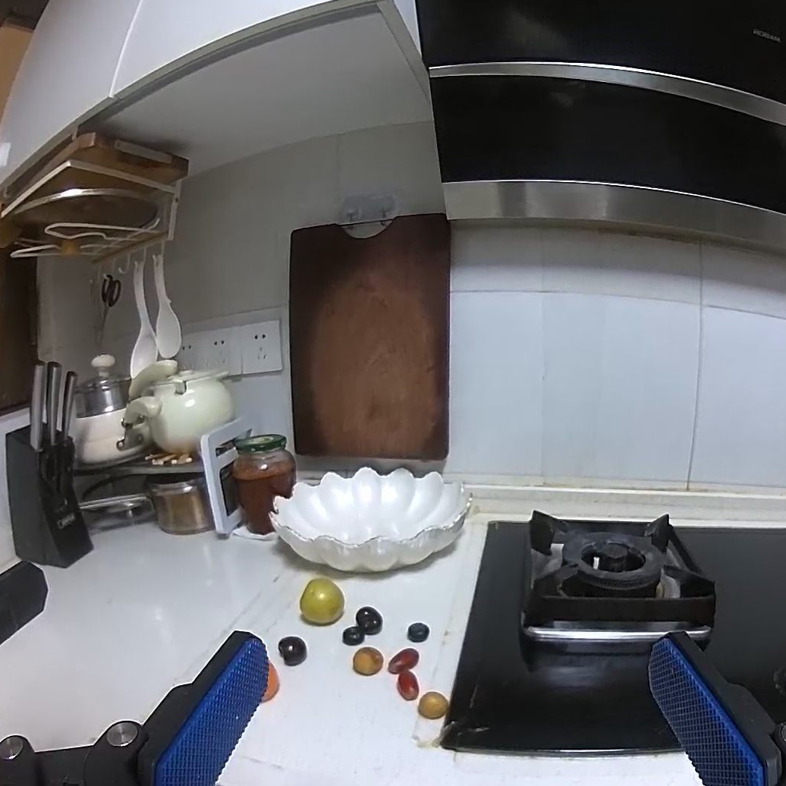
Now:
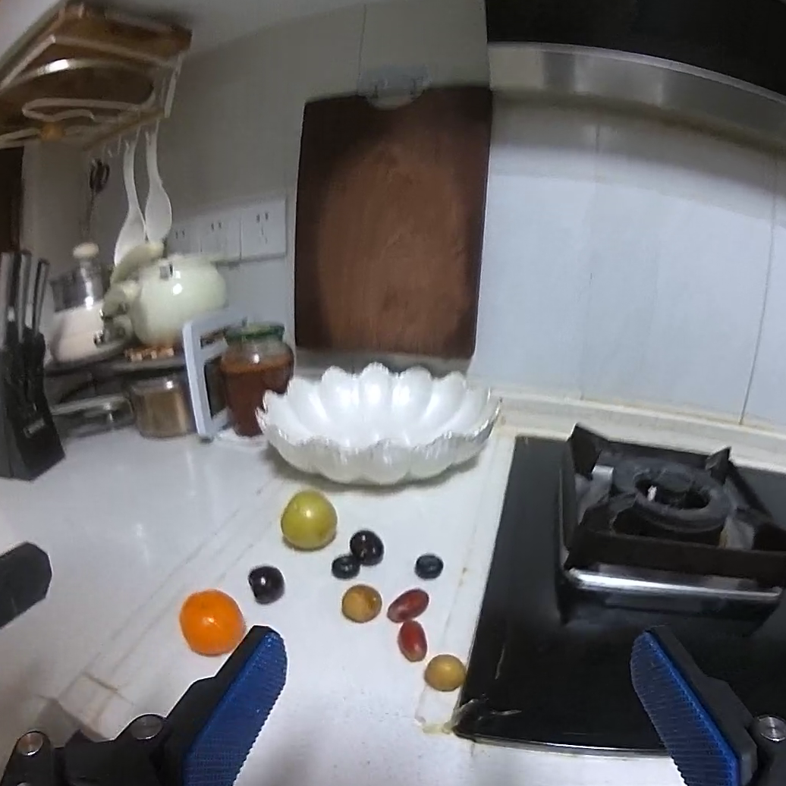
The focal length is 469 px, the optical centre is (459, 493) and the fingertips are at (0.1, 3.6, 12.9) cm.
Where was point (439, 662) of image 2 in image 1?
[427, 697]
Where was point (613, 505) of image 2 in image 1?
[559, 574]
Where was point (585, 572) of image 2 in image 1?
[541, 628]
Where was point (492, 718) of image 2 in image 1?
[468, 733]
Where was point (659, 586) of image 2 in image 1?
[605, 634]
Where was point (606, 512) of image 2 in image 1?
[553, 580]
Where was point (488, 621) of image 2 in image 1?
[465, 668]
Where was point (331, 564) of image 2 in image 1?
[342, 634]
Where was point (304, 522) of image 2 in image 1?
[318, 603]
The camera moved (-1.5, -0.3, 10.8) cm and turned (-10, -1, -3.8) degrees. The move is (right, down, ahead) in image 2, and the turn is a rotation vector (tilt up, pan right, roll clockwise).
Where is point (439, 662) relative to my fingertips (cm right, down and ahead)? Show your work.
Same point in image 1: (427, 697)
Lens distortion: too large to triangulate
Depth ≈ 27.3 cm
Right of the camera ≈ -1.2 cm
Down from the camera ≈ 10.3 cm
Offset = (right, down, depth) − fingertips = (-1.2, 10.3, 27.3) − (0.1, 3.6, 12.9) = (-1.3, 6.7, 14.4) cm
Between the fingers? no
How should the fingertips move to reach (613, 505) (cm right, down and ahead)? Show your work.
Same point in image 1: (559, 574)
Lens distortion: small
Without the rotation = (559, 574) rotated by (10, 1, 3.8) degrees = (563, 498)
Parallax in x = 563 − 613 = -50 px
Pixels from centre = 563 − 459 = 104 px
Depth = (focal length × move right − pixels from centre × move ahead) / parallax = (469 × (-1.5) − 104 × 10.8) / (-50) = (-703.5 − 1123.2) / (-50) = -1826.7 / (-50) = 36.5 cm
Right of the camera ≈ 12.4 cm
Down from the camera ≈ 1.0 cm
Offset = (right, down, depth) − fingertips = (12.4, 1.0, 36.5) − (0.1, 3.6, 12.9) = (12.3, -2.6, 23.6) cm
Between the fingers? no
